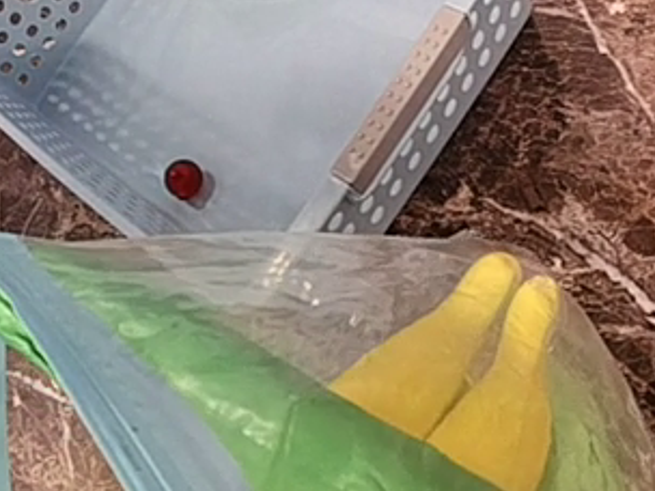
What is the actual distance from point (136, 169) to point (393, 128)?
196mm

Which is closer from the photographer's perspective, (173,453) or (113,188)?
(173,453)

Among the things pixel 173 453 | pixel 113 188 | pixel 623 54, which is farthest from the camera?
pixel 113 188

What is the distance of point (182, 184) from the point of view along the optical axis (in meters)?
0.378

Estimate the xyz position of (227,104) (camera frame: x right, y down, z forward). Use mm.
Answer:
(-55, -78, 400)

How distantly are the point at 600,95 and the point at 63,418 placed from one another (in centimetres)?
32.5

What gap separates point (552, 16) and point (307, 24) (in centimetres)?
13.3

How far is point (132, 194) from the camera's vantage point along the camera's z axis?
0.380 m

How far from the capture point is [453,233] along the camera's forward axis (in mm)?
331

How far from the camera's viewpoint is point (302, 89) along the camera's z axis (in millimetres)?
383

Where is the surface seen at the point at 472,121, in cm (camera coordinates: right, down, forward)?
(7.0, -5.9, 34.5)

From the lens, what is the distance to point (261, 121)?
1.273 feet

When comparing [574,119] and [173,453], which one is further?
[574,119]

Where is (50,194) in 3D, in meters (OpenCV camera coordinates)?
(-0.172, -0.032, 0.438)

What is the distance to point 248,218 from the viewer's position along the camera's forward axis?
0.372m

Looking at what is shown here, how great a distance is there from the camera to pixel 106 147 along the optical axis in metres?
0.425

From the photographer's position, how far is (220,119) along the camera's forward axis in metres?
0.399

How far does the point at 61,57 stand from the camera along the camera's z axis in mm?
463

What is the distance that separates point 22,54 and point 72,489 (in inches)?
10.83

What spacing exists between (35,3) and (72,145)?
101 mm

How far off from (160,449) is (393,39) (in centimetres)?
32.0

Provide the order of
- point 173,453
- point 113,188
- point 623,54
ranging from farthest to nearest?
point 113,188, point 623,54, point 173,453
